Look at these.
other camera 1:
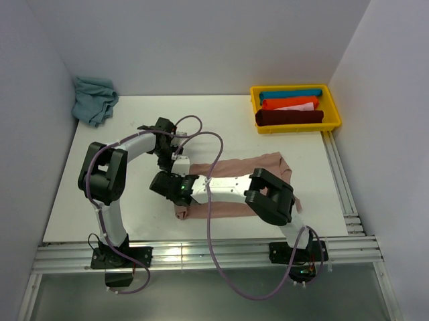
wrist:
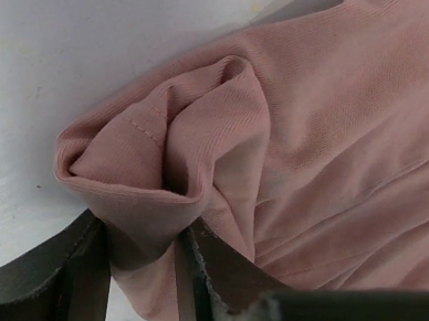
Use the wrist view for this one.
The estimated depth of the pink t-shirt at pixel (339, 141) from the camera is 15cm.
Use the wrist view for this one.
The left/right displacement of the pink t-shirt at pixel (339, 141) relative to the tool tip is 7cm to the right.
